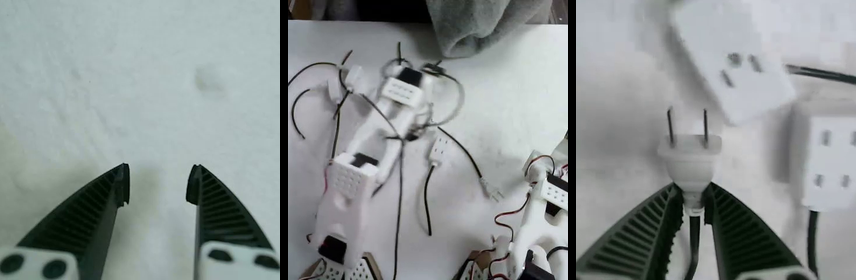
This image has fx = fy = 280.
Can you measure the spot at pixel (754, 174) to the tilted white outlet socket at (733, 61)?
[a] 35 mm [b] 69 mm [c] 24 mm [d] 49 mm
b

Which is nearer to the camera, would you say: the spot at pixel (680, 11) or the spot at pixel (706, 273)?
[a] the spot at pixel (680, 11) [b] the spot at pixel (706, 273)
a

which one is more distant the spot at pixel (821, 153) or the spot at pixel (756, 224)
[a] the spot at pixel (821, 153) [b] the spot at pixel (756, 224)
a

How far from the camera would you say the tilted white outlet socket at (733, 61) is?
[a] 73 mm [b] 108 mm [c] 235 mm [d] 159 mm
b

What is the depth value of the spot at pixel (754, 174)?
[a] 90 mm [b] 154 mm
b

